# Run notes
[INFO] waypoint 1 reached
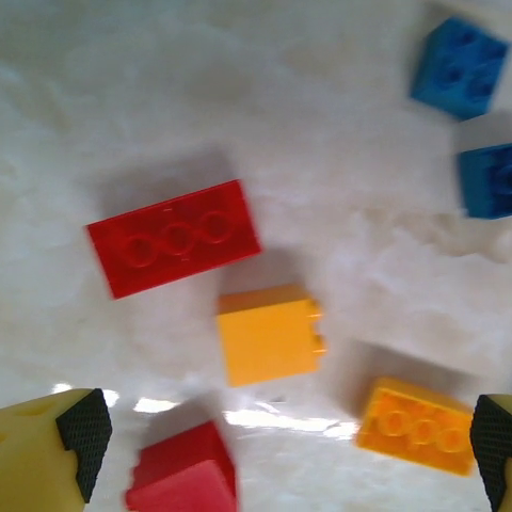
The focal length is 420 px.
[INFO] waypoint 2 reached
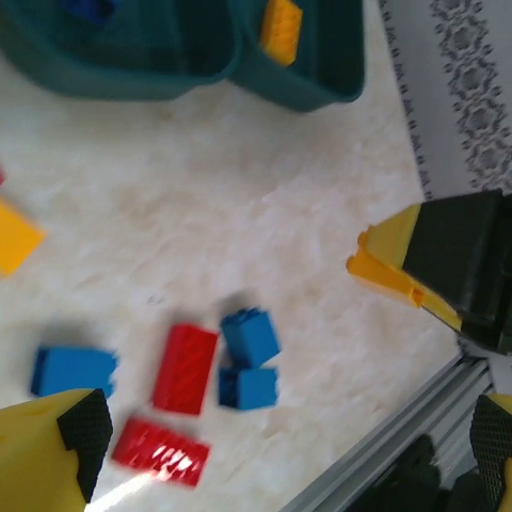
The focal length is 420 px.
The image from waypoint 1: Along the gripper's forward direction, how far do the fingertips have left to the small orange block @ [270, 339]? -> Ignoring sideways offset, the small orange block @ [270, 339] is ahead of the fingertips along the approach axis by 7 cm.
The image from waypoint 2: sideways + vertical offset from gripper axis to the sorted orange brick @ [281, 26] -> Along its own axes, the gripper should go toward the sorted orange brick @ [281, 26] by 1 cm to the left and 10 cm up.
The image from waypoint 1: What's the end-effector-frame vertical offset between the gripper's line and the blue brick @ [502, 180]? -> In the gripper's frame, the blue brick @ [502, 180] sits relative to its pointing line, up or down, at 2 cm up.
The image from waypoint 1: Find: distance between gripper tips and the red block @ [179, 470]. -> Measured at the fingertips, my distance to the red block @ [179, 470] is 11 cm.
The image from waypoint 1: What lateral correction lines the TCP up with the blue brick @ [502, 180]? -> To line the gripper up with the blue brick @ [502, 180], it needs to move 9 cm to the right.
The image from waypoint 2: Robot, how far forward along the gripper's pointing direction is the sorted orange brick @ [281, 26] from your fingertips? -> Ignoring sideways offset, the sorted orange brick @ [281, 26] is ahead of the fingertips along the approach axis by 41 cm.
